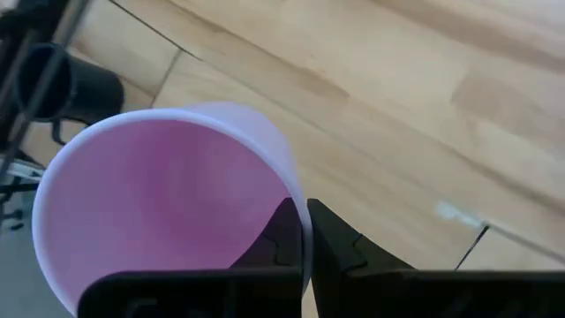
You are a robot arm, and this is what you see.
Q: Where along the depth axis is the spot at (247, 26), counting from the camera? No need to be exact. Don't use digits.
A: thirty-nine centimetres
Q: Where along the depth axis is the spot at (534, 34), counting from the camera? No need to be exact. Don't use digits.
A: thirty-one centimetres
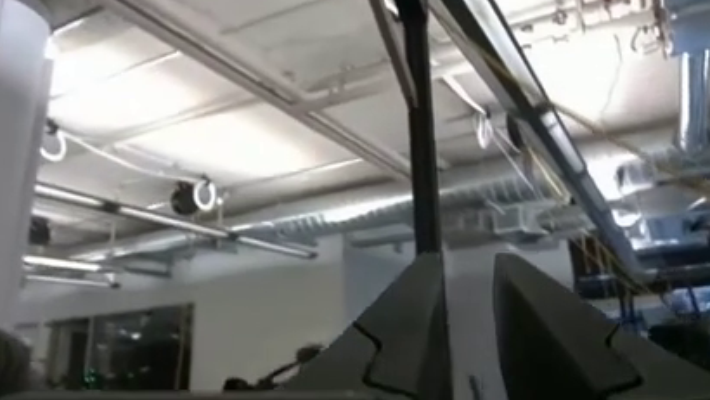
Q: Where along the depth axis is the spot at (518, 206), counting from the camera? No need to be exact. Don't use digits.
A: four hundred ninety-four centimetres
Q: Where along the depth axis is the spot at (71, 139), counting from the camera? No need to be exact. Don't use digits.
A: four hundred eighty-two centimetres
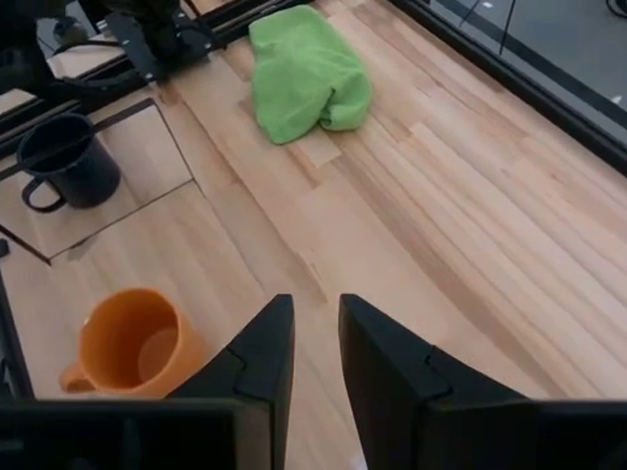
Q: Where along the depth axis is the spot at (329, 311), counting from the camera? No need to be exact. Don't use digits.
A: forty-seven centimetres
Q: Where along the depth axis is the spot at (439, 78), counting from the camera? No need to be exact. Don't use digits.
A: sixty-four centimetres
